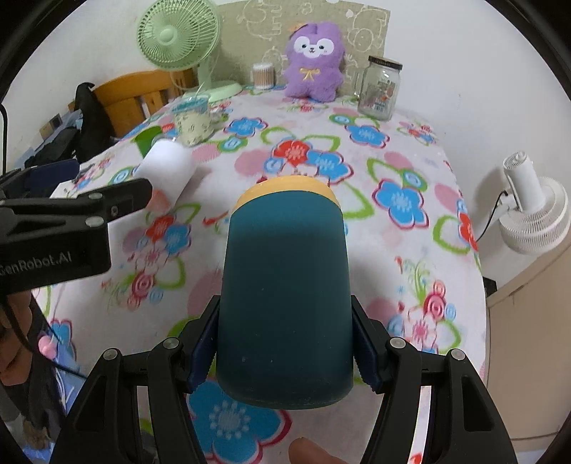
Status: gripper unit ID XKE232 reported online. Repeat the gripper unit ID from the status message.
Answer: The gripper unit ID is XKE232.
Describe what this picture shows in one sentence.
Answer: A black gripper holds a teal bottle-like object over a table with a colorful floral cover, with a green fan, a purple plush toy and a glass jar at the far end.
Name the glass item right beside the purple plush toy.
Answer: A clear jar with a lid
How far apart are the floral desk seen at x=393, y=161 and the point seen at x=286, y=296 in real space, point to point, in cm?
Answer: Approx. 31.5cm
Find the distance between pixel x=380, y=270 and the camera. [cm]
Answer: Approx. 19.7cm
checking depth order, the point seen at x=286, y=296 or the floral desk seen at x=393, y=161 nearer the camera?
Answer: The point seen at x=286, y=296
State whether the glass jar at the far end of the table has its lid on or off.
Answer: The jar's lid is on.
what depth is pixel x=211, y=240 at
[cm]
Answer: Approx. 21.6cm
